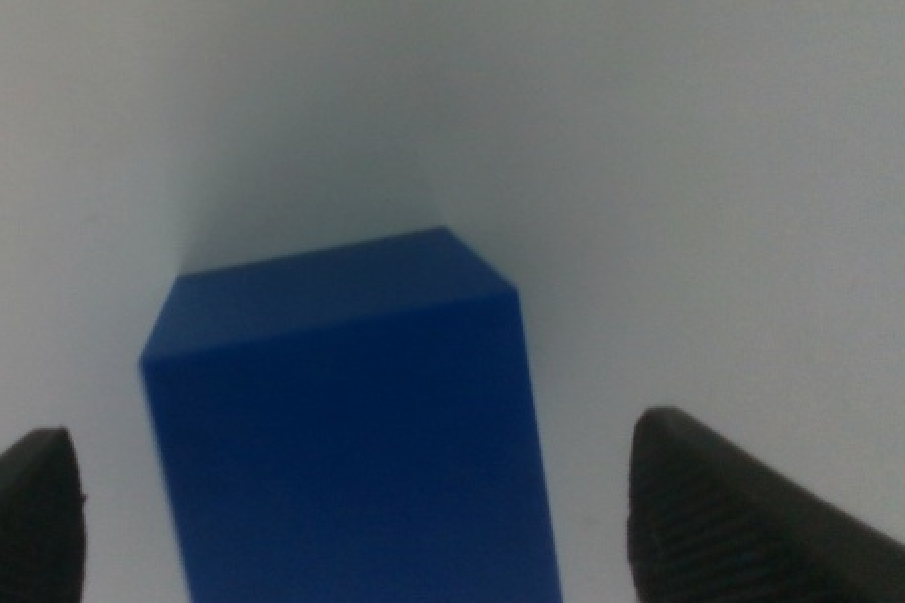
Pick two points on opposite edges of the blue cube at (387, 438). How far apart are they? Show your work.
Actual size ~ 5.9 cm
Edges: (163, 470), (535, 418)
Size in pixels = sqrt((535 - 163)**2 + (470 - 418)**2) = 376 px
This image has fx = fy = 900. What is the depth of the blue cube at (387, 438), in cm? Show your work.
Distance = focal length * actual size / size in pixels = 900 * 5.9 / 376 = 14.1 cm
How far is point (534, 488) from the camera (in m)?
0.144
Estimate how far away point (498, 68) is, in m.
0.166
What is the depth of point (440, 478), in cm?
14.2
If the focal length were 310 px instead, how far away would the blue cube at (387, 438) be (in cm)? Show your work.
Distance = focal length * actual size / size in pixels = 310 * 5.9 / 376 = 4.9 cm
